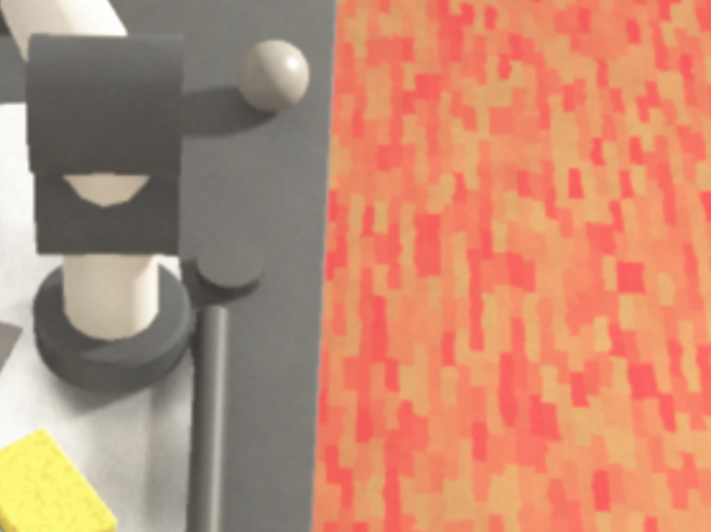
The spot at pixel <75, 469> lies at roughly 1.067m from the camera.
Between the spot at pixel <44, 309> and the spot at pixel <330, 436>, the lens is nearest to the spot at pixel <44, 309>.
Measured from the camera, the spot at pixel <256, 154> is 1.327m away.
Measured from the camera, the spot at pixel <307, 212> is 1.287m away.
From the viewpoint of this photo, the spot at pixel <70, 395> is 1.141m away.
Looking through the camera, the spot at pixel <202, 418> is about 1.110m away.
The distance from the spot at pixel <330, 436> to the spot at pixel <307, 212> is 0.921m.
